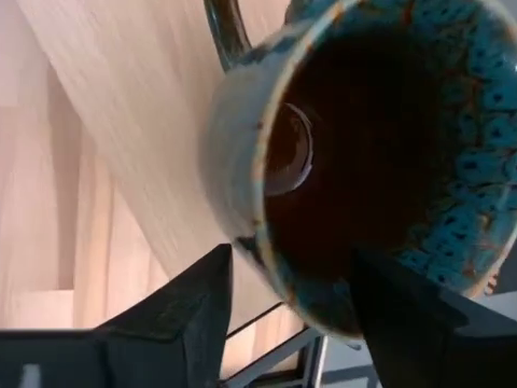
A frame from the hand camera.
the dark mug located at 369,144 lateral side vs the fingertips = right
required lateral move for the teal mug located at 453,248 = right
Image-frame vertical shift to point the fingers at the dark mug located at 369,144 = up
